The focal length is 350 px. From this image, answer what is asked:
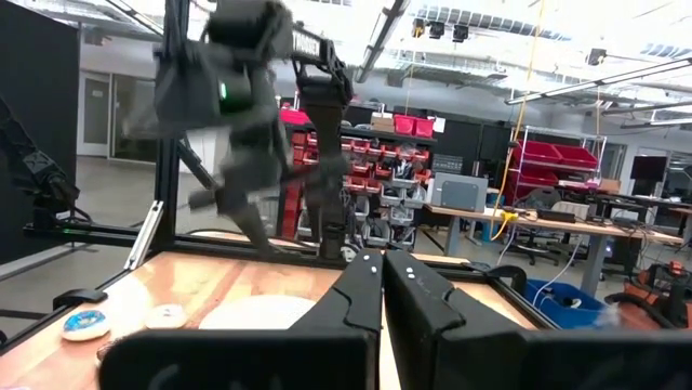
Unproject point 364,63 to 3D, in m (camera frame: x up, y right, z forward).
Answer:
(1.698, 0.235, 4.476)

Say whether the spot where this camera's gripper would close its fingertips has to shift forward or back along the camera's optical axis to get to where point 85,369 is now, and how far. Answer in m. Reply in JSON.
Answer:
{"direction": "forward", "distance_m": 0.260}

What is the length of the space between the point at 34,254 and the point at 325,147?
2.858 metres

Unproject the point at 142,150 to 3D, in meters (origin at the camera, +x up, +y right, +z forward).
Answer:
(0.601, -2.657, 4.526)

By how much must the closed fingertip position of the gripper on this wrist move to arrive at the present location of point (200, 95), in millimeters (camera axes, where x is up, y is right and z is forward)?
(102, -131, 180)

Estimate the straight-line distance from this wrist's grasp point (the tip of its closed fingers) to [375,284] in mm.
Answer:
33

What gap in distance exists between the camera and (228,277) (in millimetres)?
645

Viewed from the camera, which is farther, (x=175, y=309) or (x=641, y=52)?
(x=641, y=52)

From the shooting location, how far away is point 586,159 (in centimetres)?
351.2

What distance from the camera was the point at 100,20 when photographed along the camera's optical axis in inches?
170.04

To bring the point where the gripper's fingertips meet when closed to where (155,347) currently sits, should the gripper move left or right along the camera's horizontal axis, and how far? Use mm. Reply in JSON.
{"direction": "left", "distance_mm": 30}

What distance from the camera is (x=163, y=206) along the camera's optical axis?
711mm

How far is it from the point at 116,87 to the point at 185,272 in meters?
4.872

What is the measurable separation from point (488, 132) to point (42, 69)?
4112 mm

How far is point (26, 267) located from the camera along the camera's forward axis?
7.637 feet

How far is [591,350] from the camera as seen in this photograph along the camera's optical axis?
0.035m

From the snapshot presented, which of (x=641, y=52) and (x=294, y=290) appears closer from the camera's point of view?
(x=294, y=290)

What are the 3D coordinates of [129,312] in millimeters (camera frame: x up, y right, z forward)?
(-164, -307, 490)

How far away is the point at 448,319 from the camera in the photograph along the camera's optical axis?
61 millimetres

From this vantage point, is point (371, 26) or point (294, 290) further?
point (371, 26)

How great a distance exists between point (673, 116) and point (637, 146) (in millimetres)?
555

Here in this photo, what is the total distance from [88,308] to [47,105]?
2591mm

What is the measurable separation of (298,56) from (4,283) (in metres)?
2.688

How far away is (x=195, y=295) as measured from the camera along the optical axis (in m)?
0.564

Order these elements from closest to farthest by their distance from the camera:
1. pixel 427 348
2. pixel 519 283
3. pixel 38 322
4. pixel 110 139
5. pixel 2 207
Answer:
pixel 427 348
pixel 38 322
pixel 519 283
pixel 2 207
pixel 110 139

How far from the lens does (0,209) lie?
7.075 feet

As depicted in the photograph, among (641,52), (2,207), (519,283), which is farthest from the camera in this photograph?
(641,52)
